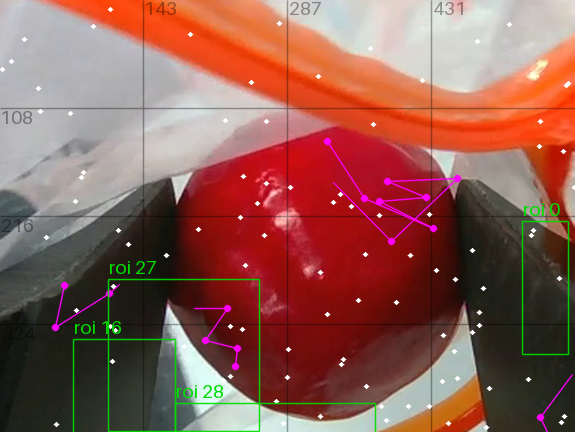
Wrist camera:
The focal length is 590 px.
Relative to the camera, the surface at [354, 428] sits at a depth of 14.3 inches.
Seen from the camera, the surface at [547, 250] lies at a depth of 3.6 inches.
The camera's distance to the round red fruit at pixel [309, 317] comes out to 4.4 inches.
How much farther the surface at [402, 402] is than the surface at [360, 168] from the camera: 9.5 inches.
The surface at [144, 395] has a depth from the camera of 4.7 inches.
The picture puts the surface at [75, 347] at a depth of 3.5 inches.
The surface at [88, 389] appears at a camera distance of 3.7 inches.
